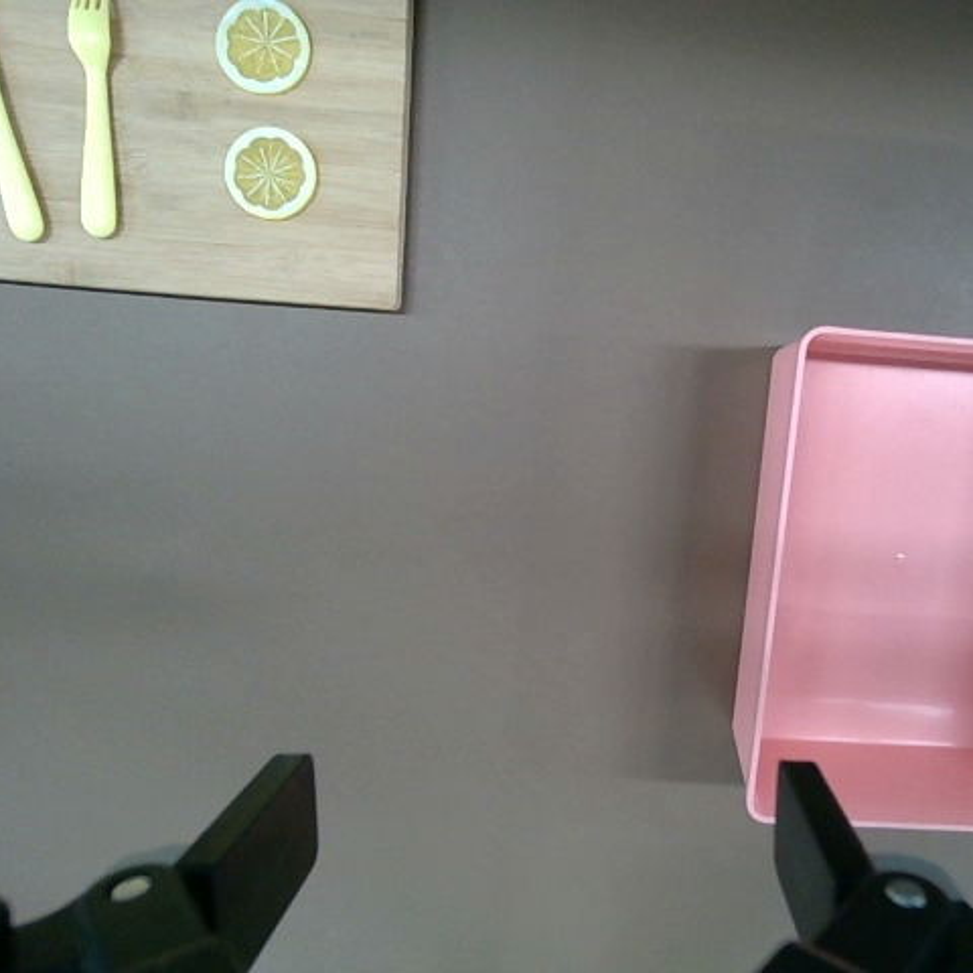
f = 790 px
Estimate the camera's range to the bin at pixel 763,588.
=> It's 533 millimetres away.
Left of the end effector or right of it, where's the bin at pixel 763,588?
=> The bin at pixel 763,588? right.
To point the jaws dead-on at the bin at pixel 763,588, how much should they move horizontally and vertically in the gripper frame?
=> Move the gripper 121 millimetres to the right and 50 millimetres down.
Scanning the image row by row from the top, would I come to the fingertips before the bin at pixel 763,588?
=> No.
